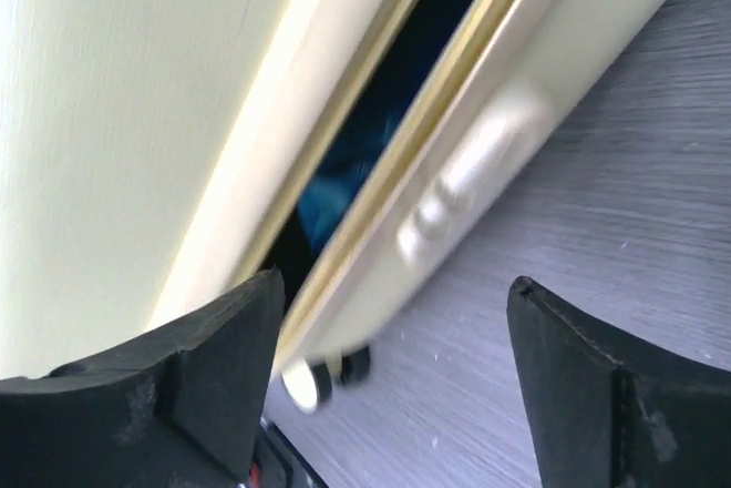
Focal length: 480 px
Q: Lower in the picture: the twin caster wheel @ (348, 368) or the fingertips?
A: the twin caster wheel @ (348, 368)
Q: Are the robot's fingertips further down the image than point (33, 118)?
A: yes
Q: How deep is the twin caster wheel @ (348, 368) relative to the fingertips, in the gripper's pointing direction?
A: 7.4 cm
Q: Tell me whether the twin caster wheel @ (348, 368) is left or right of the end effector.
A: left
